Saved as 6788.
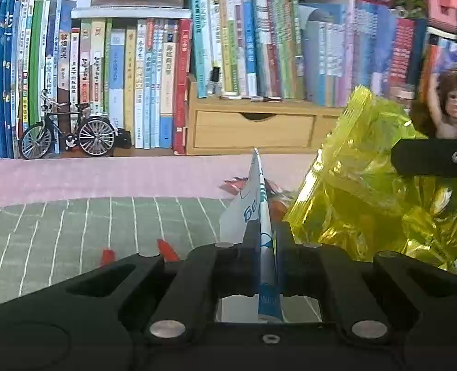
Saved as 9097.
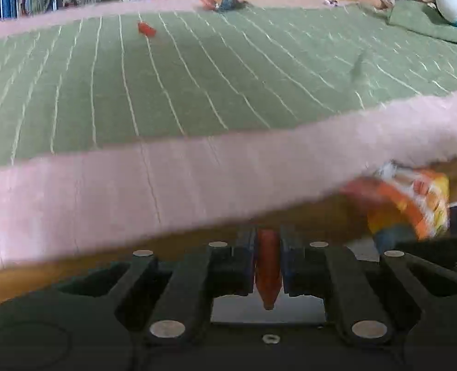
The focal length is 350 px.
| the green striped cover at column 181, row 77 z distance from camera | 30 centimetres. |
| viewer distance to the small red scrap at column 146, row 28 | 40 centimetres. |
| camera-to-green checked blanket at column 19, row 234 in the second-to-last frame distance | 35 centimetres. |
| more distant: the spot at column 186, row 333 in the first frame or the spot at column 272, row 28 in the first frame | The spot at column 272, row 28 in the first frame. |
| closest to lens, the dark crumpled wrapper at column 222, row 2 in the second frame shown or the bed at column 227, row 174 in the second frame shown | The bed. |
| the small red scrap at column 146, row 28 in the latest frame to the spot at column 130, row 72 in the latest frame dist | 13 centimetres. |
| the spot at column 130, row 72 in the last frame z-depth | 31 centimetres. |
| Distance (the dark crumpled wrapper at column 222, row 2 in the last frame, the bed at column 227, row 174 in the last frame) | 41 centimetres. |
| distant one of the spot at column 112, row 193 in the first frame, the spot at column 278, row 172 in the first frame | The spot at column 278, row 172 in the first frame. |
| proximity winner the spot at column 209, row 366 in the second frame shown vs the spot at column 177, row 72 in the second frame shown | The spot at column 209, row 366 in the second frame shown. |
